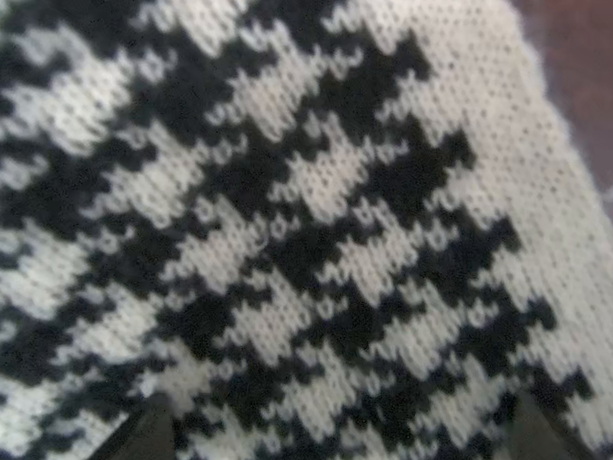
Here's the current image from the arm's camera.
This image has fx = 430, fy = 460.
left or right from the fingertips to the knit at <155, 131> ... left
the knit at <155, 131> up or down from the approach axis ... up
